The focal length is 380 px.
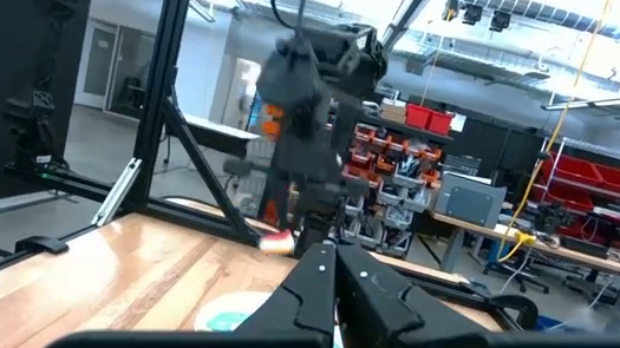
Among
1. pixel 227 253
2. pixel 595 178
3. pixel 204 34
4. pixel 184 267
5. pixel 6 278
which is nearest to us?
pixel 6 278

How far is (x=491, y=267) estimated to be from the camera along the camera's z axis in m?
3.52

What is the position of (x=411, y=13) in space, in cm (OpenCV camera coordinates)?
(92.7, -147.2, 357.0)

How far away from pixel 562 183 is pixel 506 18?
1.75 metres

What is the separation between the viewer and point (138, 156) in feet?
2.39

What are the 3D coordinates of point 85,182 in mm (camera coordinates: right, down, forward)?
(-479, 18, 791)

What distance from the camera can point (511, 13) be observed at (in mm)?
3772

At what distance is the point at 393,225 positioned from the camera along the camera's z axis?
2289 millimetres

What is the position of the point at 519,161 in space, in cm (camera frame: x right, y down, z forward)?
(206.6, -12.6, 384.1)

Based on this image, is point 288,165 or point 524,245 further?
point 524,245

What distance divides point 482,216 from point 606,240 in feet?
6.44

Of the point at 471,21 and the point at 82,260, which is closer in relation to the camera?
the point at 82,260

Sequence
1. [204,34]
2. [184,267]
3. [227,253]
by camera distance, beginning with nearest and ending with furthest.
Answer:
[184,267]
[227,253]
[204,34]

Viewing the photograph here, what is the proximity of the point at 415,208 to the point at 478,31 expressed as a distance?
296.8 centimetres

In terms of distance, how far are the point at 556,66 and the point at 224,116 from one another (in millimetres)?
3900

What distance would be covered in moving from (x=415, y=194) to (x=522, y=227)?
32.98 inches

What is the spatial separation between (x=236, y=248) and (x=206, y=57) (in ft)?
14.85

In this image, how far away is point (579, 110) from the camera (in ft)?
15.13

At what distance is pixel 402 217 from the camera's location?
227.2cm

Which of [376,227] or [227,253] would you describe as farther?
[376,227]

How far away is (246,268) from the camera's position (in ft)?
2.10

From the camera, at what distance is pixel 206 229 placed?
74.9 centimetres

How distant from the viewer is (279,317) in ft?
0.20
